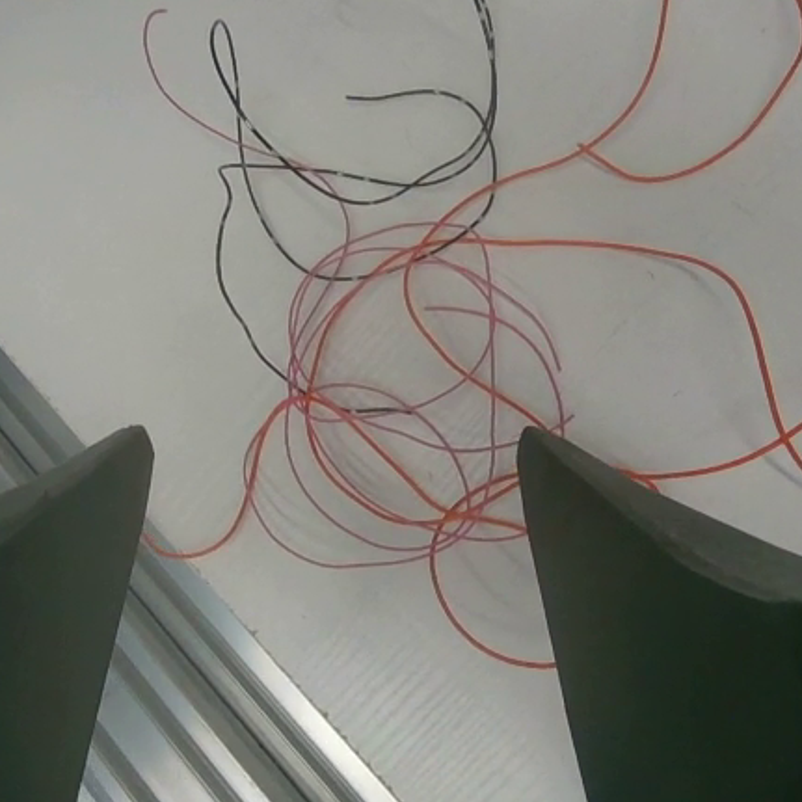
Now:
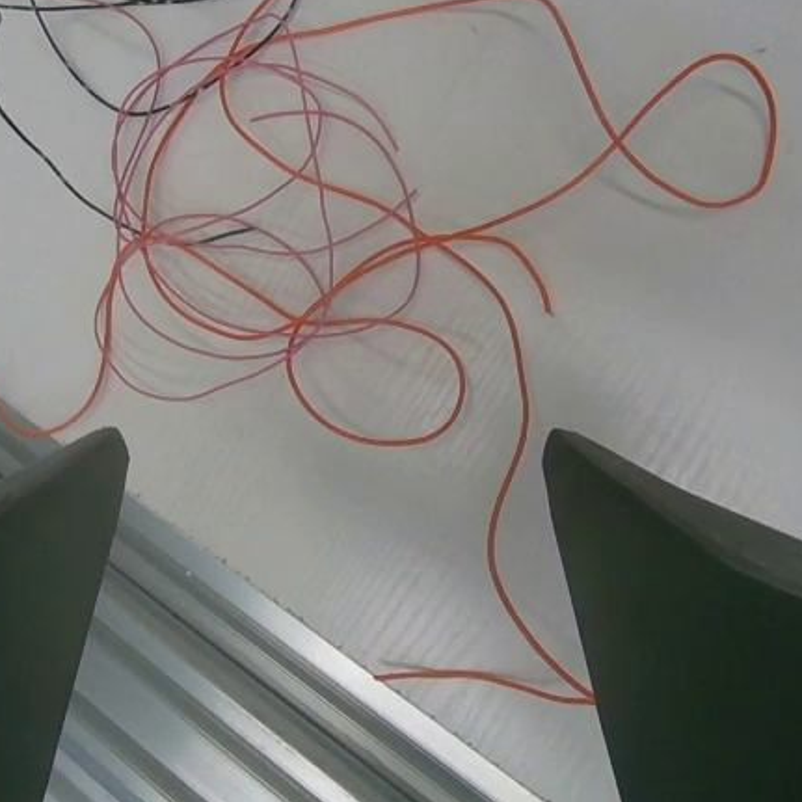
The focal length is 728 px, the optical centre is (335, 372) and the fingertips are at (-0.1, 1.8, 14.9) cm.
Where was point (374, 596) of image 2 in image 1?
[465, 784]
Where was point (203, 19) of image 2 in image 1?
[397, 205]
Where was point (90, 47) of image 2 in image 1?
[284, 204]
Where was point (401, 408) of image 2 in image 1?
[538, 631]
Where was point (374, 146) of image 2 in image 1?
[539, 361]
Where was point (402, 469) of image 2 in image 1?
[529, 689]
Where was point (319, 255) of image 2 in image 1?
[472, 455]
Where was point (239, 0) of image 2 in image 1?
[433, 196]
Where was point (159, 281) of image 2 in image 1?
[313, 439]
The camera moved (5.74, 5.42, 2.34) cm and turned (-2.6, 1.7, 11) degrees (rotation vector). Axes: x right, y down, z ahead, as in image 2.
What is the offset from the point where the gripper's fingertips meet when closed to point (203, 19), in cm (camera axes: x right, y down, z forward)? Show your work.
In image 1: (397, 205)
Lens distortion: small
Corrected for the turn = (397, 205) rotated by (2.6, -1.7, -11) degrees = (340, 163)
Parallax in y = 163 - 19 = 144 px
Pixels from centre = 163 - 372 = -209 px
Depth = (focal length × move down - pixels from centre × move ahead) / parallax = (728 × 5.42 - (-209) × 2.34) / 144 = (3945.76 - (-489.06)) / 144 = 4434.82 / 144 = 30.8 cm
Right of the camera = (x - centre x) × depth / focal length = (203 - 335) × 30.8 / 728 = -5.6 cm
Down from the camera = (y - centre y) × depth / focal length = (19 - 372) × 30.8 / 728 = -14.9 cm
Offset = (right, down, depth) - fingertips = (-5.6, -14.9, 30.8) - (-0.1, 1.8, 14.9) = (-5.5, -16.7, 15.9) cm
Between the fingers? no
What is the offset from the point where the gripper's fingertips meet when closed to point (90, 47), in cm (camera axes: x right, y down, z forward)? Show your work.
In image 1: (284, 204)
Lens distortion: small
Corrected for the turn = (284, 204) rotated by (2.6, -1.7, -11) degrees = (227, 184)
Parallax in x = 227 - 90 = 137 px
Pixels from centre = 227 - 335 = -108 px
Depth = (focal length × move right - pixels from centre × move ahead) / parallax = (728 × 5.74 - (-108) × 2.34) / 137 = (4178.72 - (-252.72)) / 137 = 4431.44 / 137 = 32.3 cm
Right of the camera ≈ -11.0 cm
Down from the camera ≈ -14.5 cm
Offset = (right, down, depth) - fingertips = (-11.0, -14.5, 32.3) - (-0.1, 1.8, 14.9) = (-10.9, -16.3, 17.4) cm
Between the fingers? no
